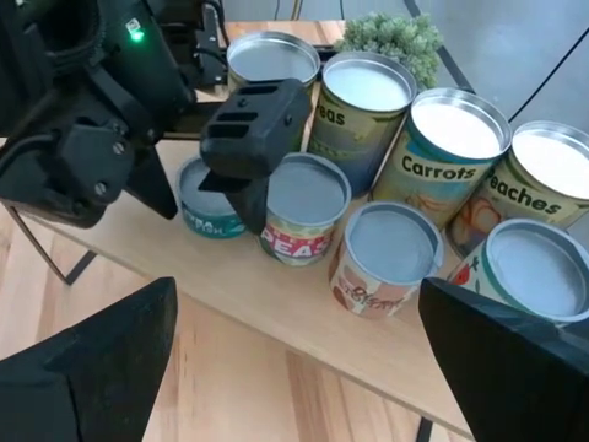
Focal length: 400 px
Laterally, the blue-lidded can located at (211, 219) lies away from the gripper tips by five centimetres to the left.
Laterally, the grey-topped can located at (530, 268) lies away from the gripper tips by fourteen centimetres to the right.
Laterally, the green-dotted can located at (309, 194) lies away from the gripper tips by two centimetres to the right.
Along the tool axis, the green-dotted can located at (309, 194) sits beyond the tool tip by seventeen centimetres.
